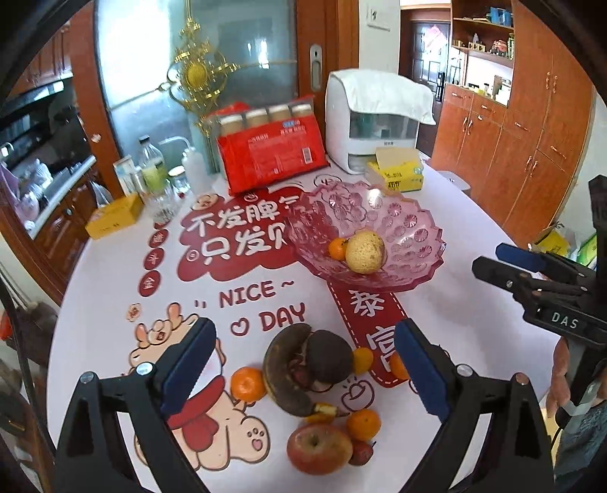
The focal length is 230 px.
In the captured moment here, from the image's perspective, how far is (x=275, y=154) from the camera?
1.774 feet

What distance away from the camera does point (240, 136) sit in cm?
48.2

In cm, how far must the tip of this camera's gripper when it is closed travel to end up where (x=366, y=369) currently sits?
18.9

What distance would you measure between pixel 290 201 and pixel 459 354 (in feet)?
1.540

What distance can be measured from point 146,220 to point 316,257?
0.478m

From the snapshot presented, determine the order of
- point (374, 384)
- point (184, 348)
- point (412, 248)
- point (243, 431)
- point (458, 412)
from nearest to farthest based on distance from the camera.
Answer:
point (458, 412)
point (184, 348)
point (243, 431)
point (374, 384)
point (412, 248)

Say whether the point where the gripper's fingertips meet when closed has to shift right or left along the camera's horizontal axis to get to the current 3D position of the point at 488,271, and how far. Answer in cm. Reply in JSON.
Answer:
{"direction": "right", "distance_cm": 14.4}

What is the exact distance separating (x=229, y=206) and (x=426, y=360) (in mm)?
543

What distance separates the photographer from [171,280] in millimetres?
389

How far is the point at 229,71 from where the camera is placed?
1.592 feet

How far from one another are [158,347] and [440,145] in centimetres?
250.8

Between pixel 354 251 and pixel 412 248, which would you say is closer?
pixel 354 251

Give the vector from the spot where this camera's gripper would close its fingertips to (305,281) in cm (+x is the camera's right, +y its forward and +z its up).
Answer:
(0.7, 25.2, -0.6)

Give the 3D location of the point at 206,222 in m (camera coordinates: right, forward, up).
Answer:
(-0.219, 0.500, 0.079)

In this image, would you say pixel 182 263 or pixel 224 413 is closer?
pixel 224 413

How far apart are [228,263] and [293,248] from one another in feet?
0.471

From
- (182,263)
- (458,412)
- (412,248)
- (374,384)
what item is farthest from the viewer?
(182,263)

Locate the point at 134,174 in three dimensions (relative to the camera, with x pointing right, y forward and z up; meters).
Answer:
(-0.483, 0.516, 0.239)

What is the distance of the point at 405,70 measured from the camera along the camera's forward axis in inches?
84.50

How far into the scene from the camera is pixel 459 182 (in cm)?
126.6

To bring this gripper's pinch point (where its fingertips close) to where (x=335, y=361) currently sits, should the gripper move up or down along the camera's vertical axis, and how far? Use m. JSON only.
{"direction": "down", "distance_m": 0.082}

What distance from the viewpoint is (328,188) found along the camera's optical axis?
1.497ft

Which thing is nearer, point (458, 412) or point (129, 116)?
point (458, 412)

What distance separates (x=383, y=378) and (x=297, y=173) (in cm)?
52.4

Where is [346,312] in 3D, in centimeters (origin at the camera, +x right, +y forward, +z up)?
(6.8, 34.0, -8.3)

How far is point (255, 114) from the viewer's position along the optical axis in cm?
49.2

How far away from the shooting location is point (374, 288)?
0.286m
